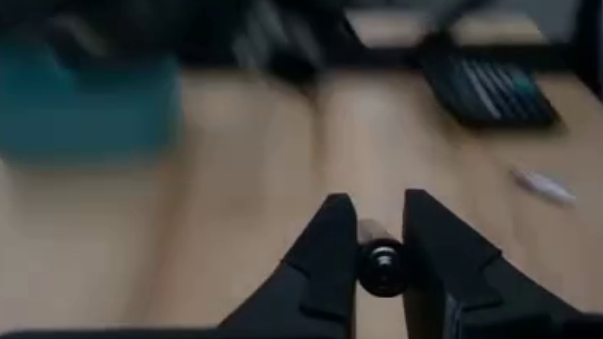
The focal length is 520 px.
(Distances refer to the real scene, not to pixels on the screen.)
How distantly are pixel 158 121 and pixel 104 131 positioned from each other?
0.049 meters

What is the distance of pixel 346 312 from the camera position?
2.47 inches

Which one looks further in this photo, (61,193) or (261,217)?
(61,193)

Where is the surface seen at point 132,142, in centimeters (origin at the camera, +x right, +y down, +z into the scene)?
(-15.8, -2.6, 48.6)

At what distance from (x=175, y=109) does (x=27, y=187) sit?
6.35 inches

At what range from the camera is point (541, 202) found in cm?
46.0

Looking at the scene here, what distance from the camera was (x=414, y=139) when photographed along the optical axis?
1.794 feet

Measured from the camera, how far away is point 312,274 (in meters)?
0.071

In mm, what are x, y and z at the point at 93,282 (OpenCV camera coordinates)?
(-162, 87, 410)

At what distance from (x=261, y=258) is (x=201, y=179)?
0.123m

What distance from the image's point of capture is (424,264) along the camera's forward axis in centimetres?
7.4

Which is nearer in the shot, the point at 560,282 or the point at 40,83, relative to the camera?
the point at 560,282

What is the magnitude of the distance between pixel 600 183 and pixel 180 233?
1.271 feet

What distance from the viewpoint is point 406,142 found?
0.542 m

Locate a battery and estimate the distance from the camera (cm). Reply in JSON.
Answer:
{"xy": [379, 263], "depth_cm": 9.4}

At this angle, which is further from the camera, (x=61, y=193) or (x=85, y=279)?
(x=61, y=193)

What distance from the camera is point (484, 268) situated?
0.238 ft

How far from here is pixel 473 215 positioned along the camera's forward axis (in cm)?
45.1
